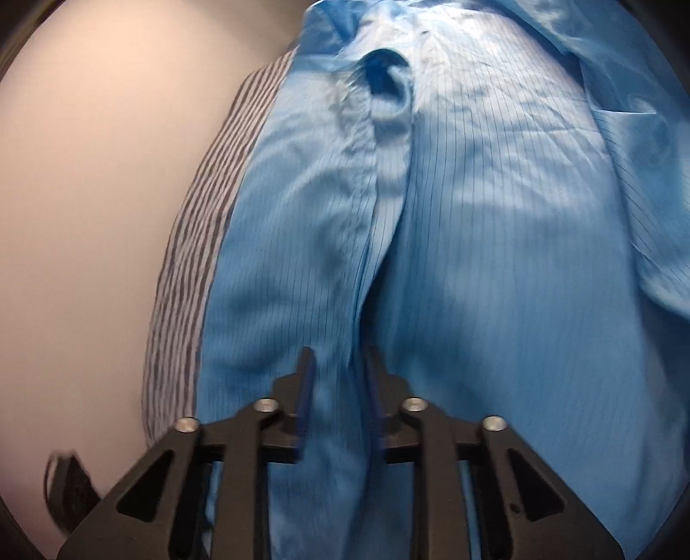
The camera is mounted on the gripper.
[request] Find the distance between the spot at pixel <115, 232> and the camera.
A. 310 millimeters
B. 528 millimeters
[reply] A. 310 millimeters
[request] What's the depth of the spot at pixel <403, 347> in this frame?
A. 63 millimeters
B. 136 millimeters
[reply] B. 136 millimeters
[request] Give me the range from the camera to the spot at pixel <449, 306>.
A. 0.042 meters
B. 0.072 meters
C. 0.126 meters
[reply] C. 0.126 meters
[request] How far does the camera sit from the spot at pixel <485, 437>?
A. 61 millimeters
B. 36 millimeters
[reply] A. 61 millimeters
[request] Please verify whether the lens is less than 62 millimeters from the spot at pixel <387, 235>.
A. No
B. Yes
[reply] A. No
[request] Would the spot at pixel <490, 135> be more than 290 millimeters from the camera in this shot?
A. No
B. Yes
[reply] A. No
